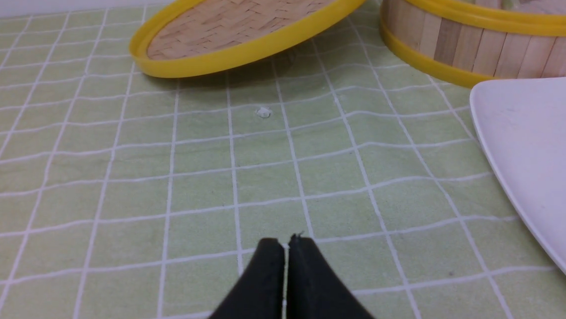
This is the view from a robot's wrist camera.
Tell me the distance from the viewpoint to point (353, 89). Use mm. Approx. 410 millimetres
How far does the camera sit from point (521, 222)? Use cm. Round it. Approx. 29 centimetres
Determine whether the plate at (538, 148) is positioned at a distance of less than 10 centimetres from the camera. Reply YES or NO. NO
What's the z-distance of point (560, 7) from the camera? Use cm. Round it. Approx. 46 centimetres
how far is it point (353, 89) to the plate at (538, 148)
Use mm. Approx. 155 millimetres
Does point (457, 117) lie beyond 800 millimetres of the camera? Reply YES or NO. NO
